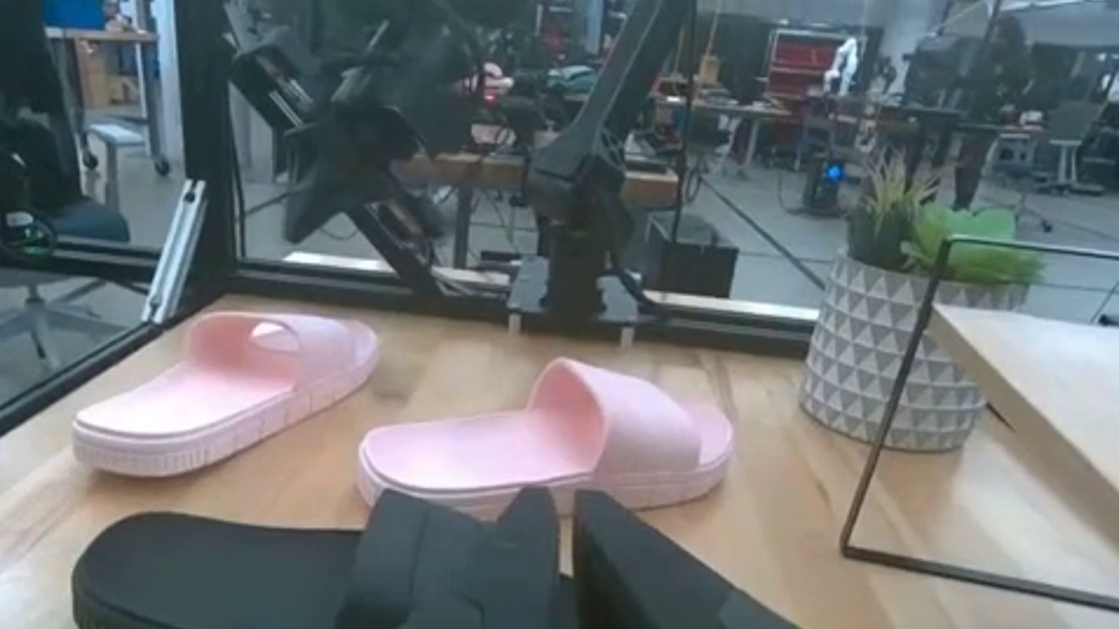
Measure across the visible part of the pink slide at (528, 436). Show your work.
Real span ≈ 23.6 cm
Edge pixels: (362, 445), (730, 427)
Span in pixels = √((730 - 362)² + (445 - 427)²) = 368 px
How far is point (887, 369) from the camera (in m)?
0.54
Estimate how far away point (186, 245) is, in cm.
68.5
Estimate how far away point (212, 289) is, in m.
0.73
